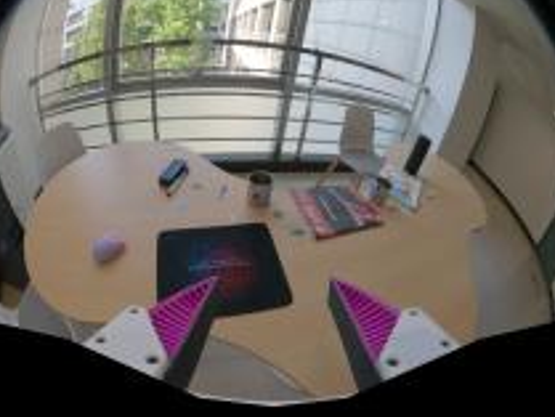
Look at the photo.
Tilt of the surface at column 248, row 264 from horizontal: 1°
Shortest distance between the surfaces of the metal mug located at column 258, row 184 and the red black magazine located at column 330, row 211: 0.090 m
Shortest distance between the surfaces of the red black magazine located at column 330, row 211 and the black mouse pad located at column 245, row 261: 0.126 m
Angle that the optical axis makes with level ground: 43°
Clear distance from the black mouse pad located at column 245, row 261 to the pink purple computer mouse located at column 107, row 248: 0.089 m
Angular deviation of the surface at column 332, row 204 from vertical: 88°
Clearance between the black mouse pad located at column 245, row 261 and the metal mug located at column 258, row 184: 0.069 m
